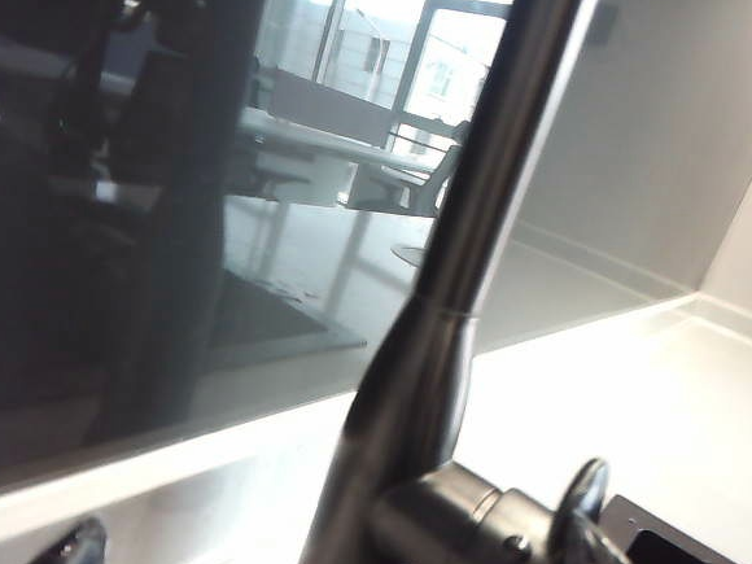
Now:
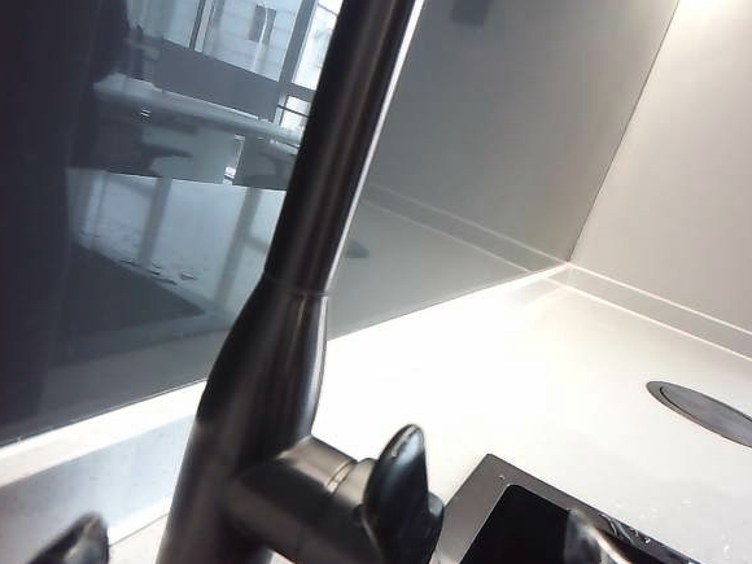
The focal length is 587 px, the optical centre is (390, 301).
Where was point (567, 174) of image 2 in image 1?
[699, 199]
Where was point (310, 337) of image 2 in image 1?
[457, 359]
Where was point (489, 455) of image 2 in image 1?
[618, 496]
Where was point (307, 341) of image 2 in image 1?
[455, 363]
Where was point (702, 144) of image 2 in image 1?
out of view
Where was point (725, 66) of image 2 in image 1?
out of view
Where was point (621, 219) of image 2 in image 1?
out of view
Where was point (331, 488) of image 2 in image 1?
[477, 516]
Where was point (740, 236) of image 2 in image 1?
out of view
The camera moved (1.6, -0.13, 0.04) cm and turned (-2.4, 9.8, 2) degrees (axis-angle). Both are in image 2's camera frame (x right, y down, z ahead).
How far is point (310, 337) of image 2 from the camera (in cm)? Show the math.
Match in image 1: (457, 359)
Lens distortion: small
Corrected for the turn = (457, 359) rotated by (2.4, -9.8, -2) degrees = (358, 333)
Disparity in x = 358 - 310 = 48 px
Pixels from centre = 358 - 390 = -32 px
Depth = (focal length * move right - pixels from centre * move ahead) / disparity = (587 * 1.6 - (-32) * 0.04) / 48 = (939.2 - (-1.28)) / 48 = 940.48 / 48 = 19.6 cm
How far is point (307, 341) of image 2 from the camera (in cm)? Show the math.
Match in image 1: (455, 363)
Lens distortion: small
Corrected for the turn = (455, 363) rotated by (2.4, -9.8, -2) degrees = (356, 337)
Disparity in x = 356 - 307 = 49 px
Pixels from centre = 356 - 390 = -34 px
Depth = (focal length * move right - pixels from centre * move ahead) / disparity = (587 * 1.6 - (-34) * 0.04) / 49 = (939.2 - (-1.36)) / 49 = 940.56 / 49 = 19.2 cm
